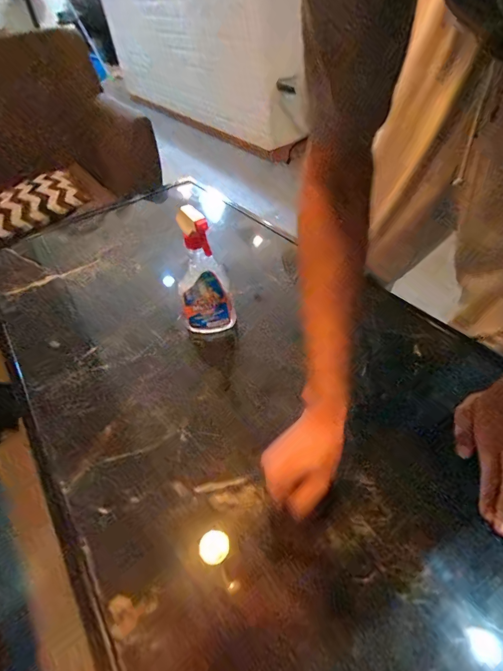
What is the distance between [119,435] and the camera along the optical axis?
0.52 m

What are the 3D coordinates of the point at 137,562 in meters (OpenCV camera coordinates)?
(-0.127, 0.253, 0.408)

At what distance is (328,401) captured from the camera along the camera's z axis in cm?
38.7

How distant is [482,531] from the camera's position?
0.39 m

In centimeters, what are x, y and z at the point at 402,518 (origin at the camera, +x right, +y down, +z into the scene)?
(17.3, 20.9, 41.7)

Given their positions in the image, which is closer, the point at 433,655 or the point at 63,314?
the point at 433,655

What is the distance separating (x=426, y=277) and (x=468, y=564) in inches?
33.83

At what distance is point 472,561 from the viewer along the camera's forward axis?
0.38m

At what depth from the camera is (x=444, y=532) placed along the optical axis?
399mm

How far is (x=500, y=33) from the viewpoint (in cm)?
36.5

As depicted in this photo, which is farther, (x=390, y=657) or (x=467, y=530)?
(x=467, y=530)

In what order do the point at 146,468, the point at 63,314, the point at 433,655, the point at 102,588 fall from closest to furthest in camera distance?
the point at 433,655
the point at 102,588
the point at 146,468
the point at 63,314

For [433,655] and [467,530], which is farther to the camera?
[467,530]

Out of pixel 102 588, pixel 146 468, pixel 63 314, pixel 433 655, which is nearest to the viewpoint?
pixel 433 655

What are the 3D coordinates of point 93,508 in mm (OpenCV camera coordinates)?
(-192, 209, 442)

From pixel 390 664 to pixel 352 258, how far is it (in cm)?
38.0

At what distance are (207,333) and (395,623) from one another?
0.45m

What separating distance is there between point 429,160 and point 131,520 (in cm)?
61.5

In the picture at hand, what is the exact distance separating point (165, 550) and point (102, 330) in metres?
0.56

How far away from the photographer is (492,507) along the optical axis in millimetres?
400

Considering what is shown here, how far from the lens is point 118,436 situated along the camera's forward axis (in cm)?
51.4

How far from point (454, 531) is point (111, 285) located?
75.3 cm

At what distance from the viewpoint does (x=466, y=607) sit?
355 mm
